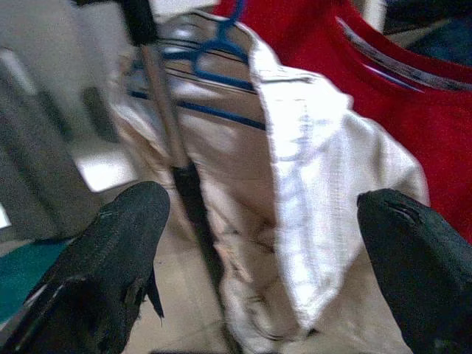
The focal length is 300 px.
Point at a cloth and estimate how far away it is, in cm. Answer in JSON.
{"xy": [282, 186], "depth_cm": 19.9}
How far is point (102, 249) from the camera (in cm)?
6.4
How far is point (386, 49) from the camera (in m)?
0.30
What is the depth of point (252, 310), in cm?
31.4
